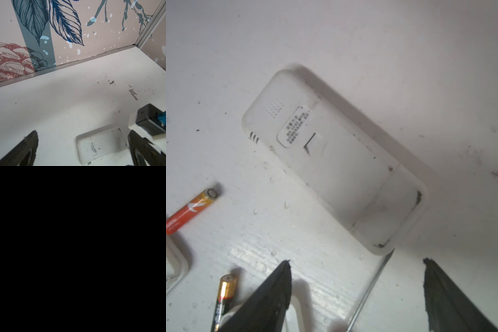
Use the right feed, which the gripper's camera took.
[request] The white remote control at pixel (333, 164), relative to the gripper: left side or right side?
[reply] Left
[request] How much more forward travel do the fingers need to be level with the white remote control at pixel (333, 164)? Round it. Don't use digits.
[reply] Two inches
